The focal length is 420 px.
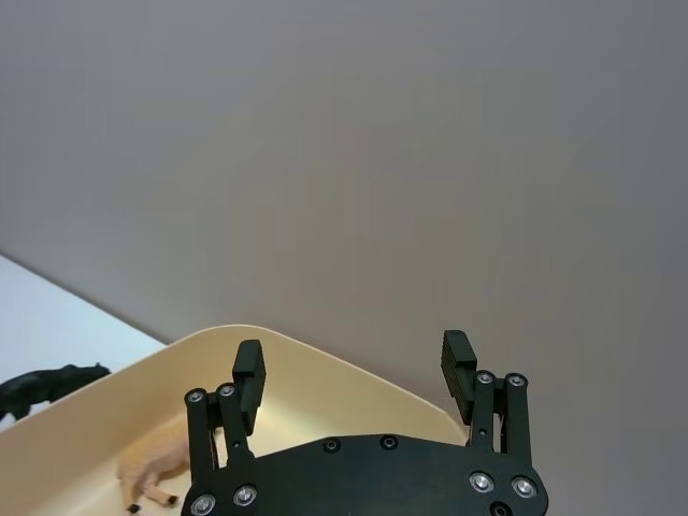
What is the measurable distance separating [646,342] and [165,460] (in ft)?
1.116

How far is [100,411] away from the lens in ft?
0.999

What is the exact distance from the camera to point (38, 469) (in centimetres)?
27.5

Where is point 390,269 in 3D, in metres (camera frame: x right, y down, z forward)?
(0.033, 0.008, 0.312)

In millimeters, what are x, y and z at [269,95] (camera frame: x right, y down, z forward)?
(-59, -124, 321)

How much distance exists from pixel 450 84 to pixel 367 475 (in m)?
0.225

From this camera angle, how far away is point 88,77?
0.404 meters

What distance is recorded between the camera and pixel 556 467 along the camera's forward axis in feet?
0.936

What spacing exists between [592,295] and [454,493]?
193 mm

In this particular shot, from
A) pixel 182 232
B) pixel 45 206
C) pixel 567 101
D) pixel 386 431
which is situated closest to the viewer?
pixel 567 101

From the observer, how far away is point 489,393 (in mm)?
147

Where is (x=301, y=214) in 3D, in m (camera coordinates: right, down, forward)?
(-0.036, -0.035, 0.340)

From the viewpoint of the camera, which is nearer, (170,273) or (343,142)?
(343,142)

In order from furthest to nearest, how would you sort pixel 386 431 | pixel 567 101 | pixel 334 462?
pixel 386 431 > pixel 567 101 > pixel 334 462

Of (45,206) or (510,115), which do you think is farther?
(45,206)

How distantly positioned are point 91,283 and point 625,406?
0.565 metres

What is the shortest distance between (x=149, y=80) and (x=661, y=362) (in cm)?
43.2

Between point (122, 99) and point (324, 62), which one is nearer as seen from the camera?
point (324, 62)

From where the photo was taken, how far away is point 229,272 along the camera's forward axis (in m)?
0.405

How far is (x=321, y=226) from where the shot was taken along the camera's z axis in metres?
0.333

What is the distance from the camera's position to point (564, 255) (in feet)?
0.816

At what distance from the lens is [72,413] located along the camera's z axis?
0.947 feet

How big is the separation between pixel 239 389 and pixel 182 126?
0.295 meters
